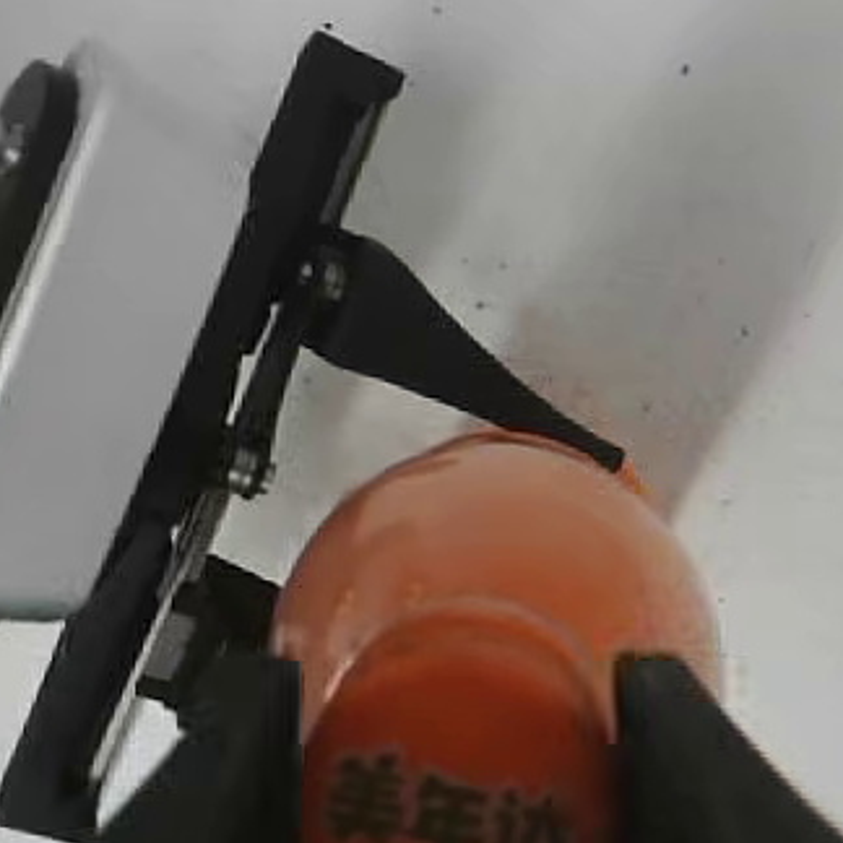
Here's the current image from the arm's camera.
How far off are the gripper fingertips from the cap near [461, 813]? I'd put it at 0.9 centimeters.
